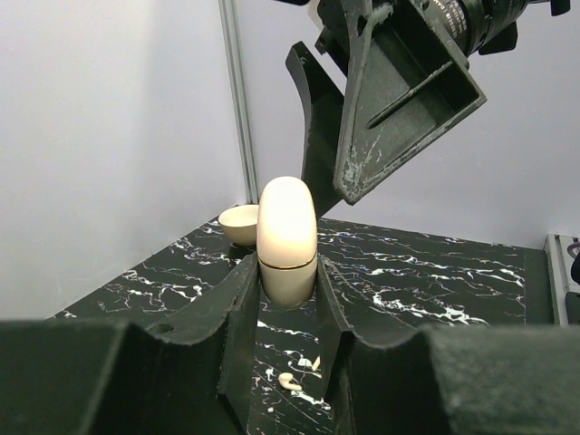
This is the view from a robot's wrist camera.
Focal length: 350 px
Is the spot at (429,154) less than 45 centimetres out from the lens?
nope
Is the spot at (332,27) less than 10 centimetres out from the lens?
nope
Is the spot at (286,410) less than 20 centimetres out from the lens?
nope
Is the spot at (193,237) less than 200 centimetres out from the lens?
yep
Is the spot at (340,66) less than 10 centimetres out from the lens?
nope
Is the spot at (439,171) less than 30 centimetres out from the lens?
nope
